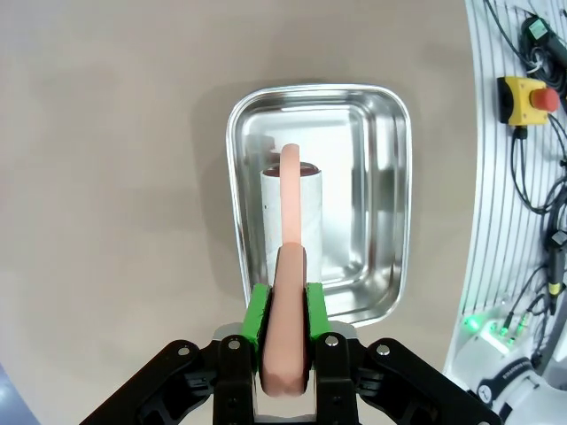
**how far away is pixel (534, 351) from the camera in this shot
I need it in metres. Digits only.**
0.631

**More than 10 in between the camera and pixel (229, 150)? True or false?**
False

